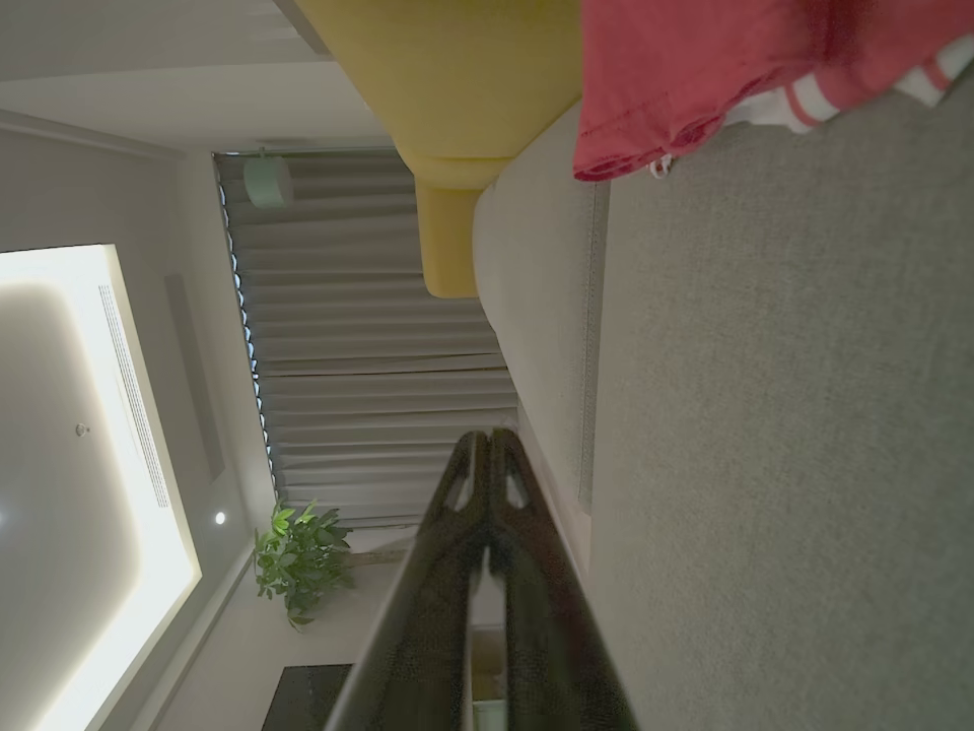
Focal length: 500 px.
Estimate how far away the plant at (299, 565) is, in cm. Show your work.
Physical span ≈ 59.6 cm
Endpoints: (255, 570), (345, 560)
Span in pixels = √((345 - 255)² + (570 - 560)²) = 91 px
Depth = focal length × physical span / span in pixels = 500 × 59.6 / 91 = 327.5 cm
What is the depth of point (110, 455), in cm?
287.1
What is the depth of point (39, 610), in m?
2.326
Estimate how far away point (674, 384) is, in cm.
24.1
